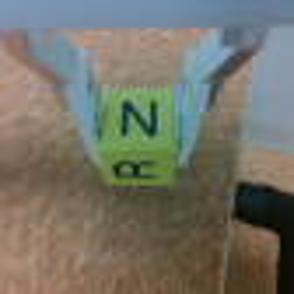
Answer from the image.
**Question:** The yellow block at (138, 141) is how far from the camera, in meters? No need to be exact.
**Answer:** Around 0.17m

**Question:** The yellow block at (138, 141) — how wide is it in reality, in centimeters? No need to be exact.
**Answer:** Around 3cm

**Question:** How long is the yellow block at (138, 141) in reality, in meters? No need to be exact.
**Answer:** Around 0.05m

